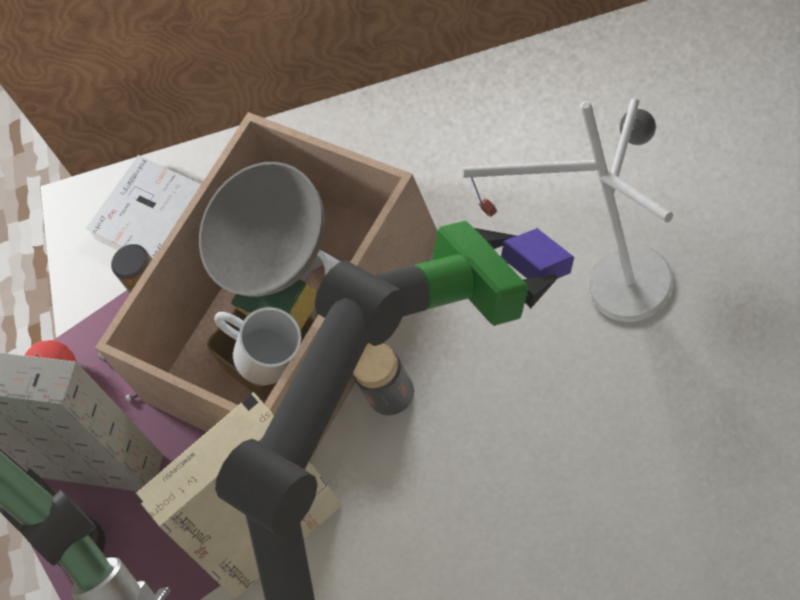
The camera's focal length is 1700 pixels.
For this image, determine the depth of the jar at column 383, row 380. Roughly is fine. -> 7 ft
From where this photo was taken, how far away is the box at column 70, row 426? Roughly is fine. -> 7 ft
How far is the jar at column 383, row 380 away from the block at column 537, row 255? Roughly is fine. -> 1 ft
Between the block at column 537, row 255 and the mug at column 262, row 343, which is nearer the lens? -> the block
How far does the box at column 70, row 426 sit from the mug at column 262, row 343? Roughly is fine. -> 1 ft
